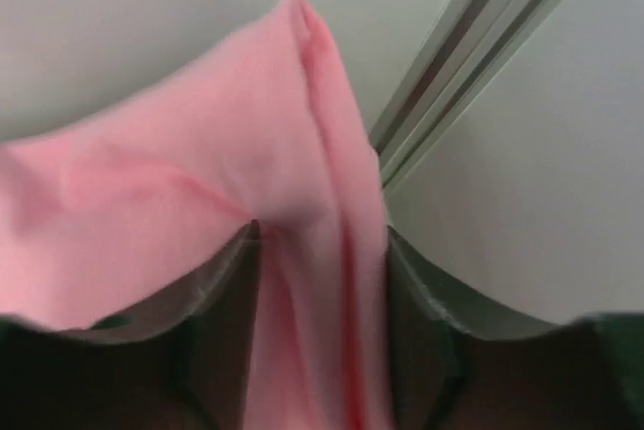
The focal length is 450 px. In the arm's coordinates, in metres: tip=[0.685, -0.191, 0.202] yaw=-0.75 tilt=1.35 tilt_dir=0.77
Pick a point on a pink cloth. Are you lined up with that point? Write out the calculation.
Pink cloth: pixel (80, 218)
Going straight down, the gripper lands at: (317, 236)
Gap right in the image ≈ -0.084 m
Gap up in the image ≈ 0.012 m
Image right, in the arm's axes = (cos(yaw), sin(yaw)) = (cos(-0.75), sin(-0.75)) = (0.732, -0.682)
Image up, in the arm's axes = (-sin(yaw), cos(yaw)) = (0.682, 0.732)
Move = gap right * image right + gap up * image up = -0.084 * (0.732, -0.682) + 0.012 * (0.682, 0.732) = (-0.053, 0.066) m
Goal = tip + move = (0.685, -0.191) + (-0.053, 0.066) = (0.632, -0.125) m
Length of the move = sqrt((-0.053)^2 + 0.066^2) = 0.085 m
Lined up (within 0.02 m)? 0.085 >= 0.02, so no
